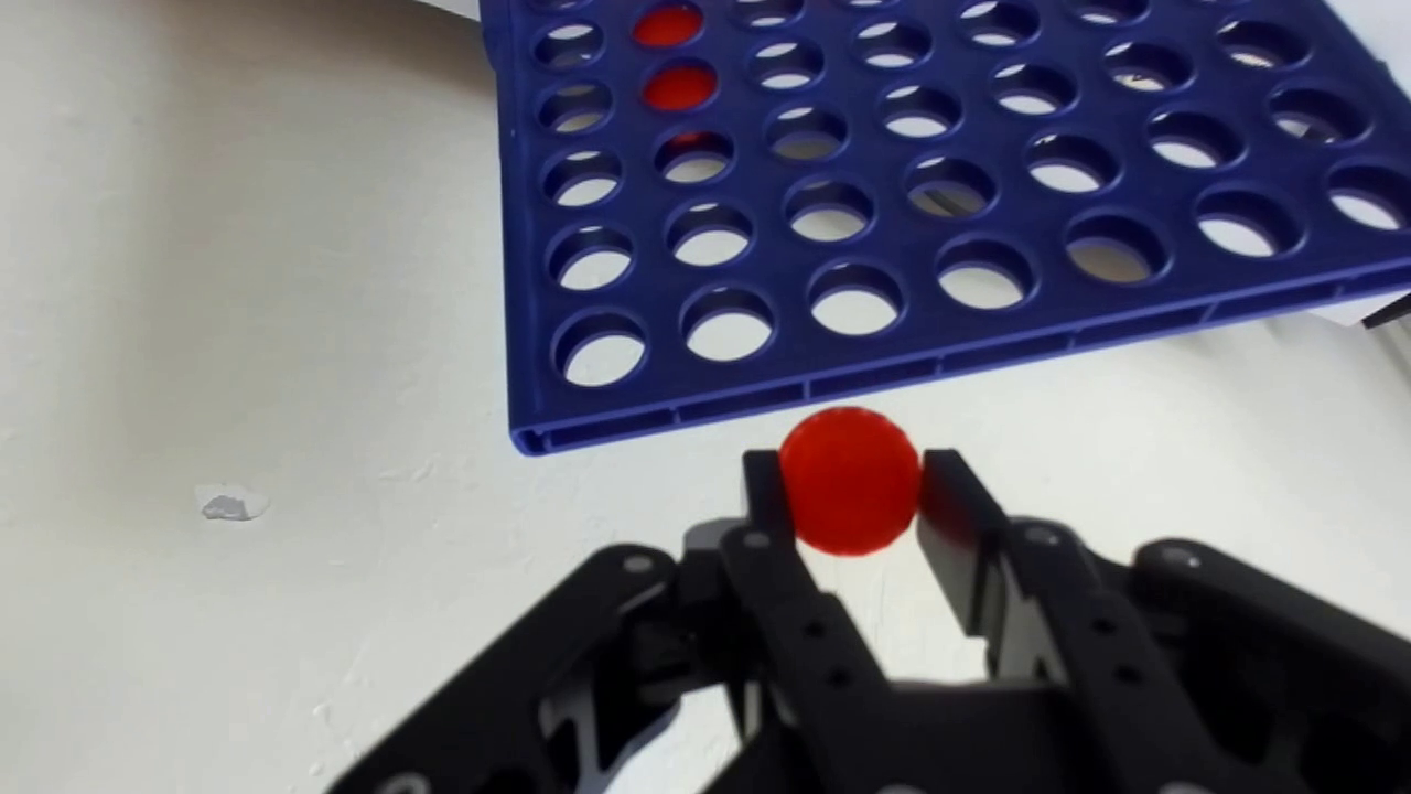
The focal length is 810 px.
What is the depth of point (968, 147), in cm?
22.9
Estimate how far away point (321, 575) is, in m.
0.274
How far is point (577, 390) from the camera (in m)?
0.209
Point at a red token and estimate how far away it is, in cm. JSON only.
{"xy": [848, 482], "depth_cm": 16.0}
